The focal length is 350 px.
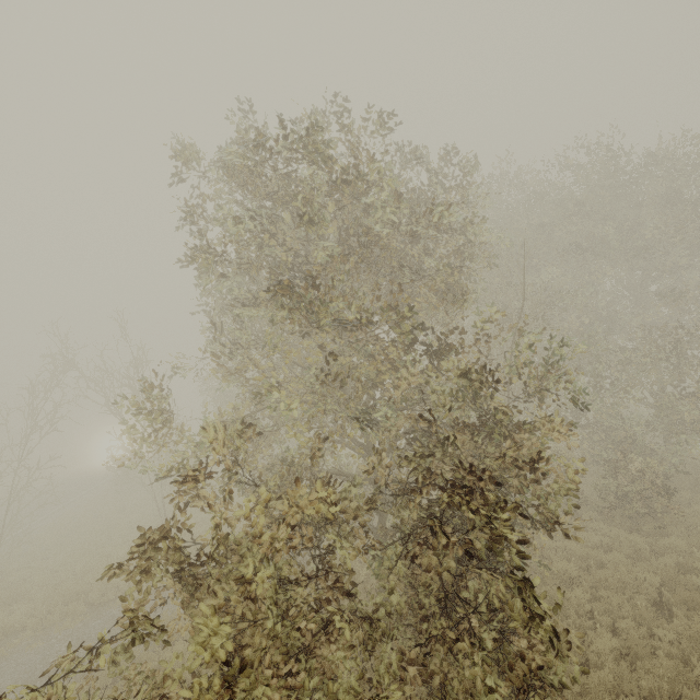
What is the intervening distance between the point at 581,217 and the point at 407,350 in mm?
13370

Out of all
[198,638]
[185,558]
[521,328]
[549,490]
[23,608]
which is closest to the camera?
[198,638]

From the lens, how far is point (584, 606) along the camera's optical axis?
8.80 meters

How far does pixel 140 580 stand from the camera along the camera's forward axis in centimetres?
420

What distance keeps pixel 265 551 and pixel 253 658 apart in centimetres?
110

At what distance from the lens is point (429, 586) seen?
15.5ft

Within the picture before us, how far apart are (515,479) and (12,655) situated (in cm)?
1538

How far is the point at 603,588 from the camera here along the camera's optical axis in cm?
880

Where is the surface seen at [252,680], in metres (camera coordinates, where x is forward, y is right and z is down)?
(3.23, -0.90, 3.05)

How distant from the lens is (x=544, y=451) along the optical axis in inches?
236

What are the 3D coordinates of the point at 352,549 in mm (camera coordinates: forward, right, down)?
(3768, 29, 2149)

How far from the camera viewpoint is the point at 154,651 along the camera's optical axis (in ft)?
32.0

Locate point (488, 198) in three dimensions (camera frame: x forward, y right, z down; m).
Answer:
(8.44, 3.34, -3.65)

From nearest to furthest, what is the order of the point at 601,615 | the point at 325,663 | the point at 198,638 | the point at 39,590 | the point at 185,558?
1. the point at 198,638
2. the point at 325,663
3. the point at 185,558
4. the point at 601,615
5. the point at 39,590

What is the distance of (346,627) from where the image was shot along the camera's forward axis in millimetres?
4000

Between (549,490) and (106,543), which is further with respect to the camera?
(106,543)

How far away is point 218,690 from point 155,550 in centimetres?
189

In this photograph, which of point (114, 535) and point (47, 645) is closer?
point (47, 645)

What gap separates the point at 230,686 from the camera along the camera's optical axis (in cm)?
269

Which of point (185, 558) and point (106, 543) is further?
point (106, 543)

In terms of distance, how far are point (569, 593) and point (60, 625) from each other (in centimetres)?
1567

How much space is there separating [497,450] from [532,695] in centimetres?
332
